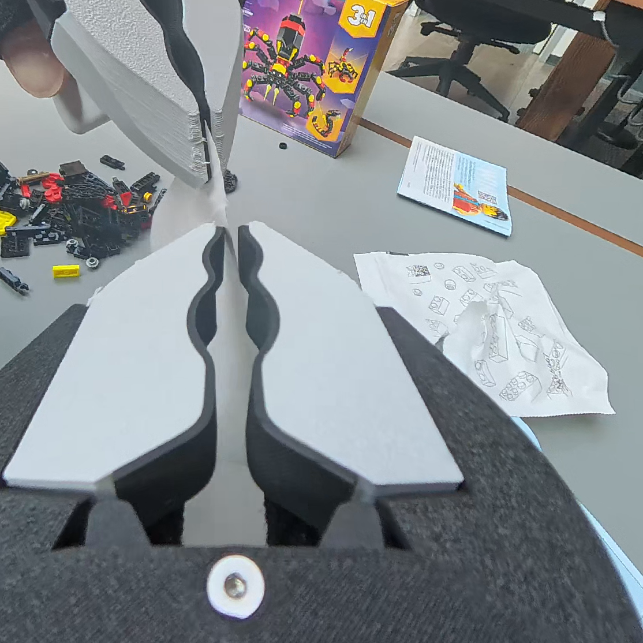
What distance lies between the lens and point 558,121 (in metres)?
2.36

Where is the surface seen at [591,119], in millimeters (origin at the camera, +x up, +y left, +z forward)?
(773, -983, 1876)

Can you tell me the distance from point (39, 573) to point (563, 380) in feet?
1.07

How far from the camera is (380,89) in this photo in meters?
0.59

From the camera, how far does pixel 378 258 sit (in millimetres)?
373

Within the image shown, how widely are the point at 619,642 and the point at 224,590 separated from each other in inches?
1.66

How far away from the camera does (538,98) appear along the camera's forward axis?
2.35 m

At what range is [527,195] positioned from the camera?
1.679 feet

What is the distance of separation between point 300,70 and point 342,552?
0.44m

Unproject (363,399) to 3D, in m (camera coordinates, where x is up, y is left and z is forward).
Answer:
(-0.012, -0.006, 0.080)

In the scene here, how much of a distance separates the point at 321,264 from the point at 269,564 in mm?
68

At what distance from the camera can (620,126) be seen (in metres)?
2.66

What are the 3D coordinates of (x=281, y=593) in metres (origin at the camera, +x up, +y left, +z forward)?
(-0.028, 0.005, 0.053)

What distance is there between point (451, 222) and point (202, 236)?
36.5cm

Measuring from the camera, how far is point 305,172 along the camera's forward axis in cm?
42.5

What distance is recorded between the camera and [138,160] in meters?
0.36

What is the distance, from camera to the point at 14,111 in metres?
0.36
